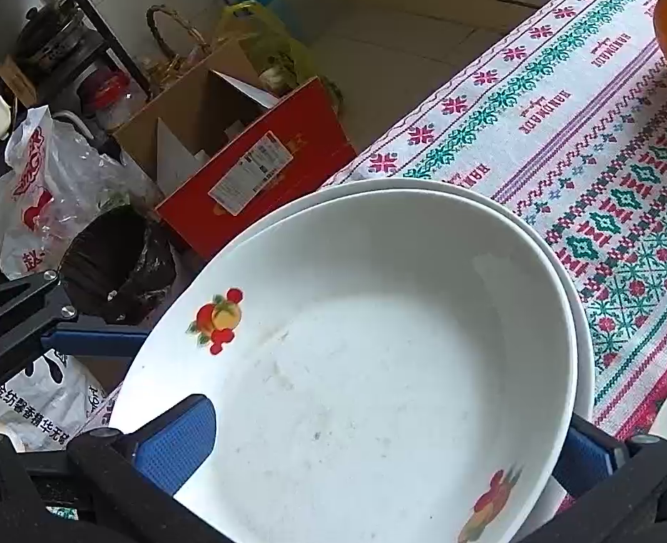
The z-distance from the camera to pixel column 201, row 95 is 97 cm.
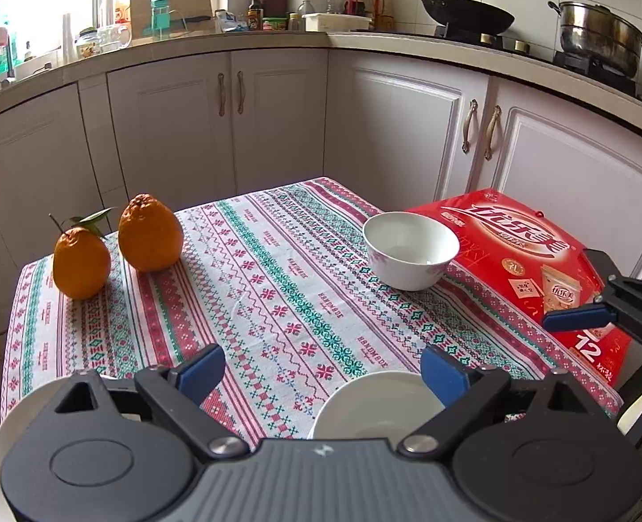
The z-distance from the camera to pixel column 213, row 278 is 37 cm.
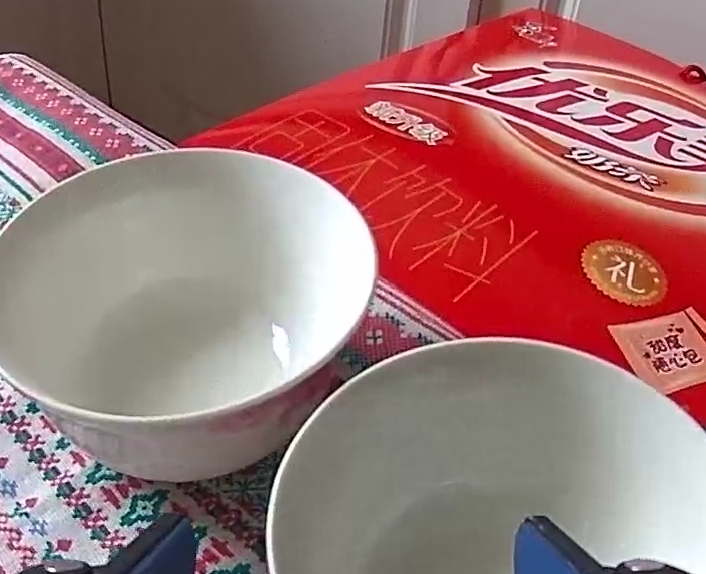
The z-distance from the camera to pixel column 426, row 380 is 18 cm.
